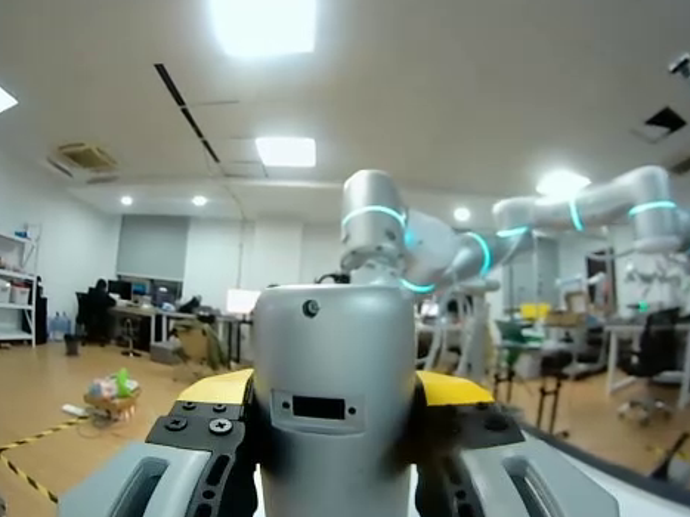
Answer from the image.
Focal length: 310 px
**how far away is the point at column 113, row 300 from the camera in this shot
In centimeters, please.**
414.4 centimeters

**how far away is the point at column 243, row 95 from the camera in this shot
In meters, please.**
2.192 meters

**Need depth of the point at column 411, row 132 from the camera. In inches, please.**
109.4 inches

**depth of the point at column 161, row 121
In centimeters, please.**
241.6 centimeters

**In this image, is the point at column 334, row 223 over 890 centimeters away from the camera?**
no

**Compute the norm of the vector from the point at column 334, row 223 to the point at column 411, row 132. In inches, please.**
102.3 inches

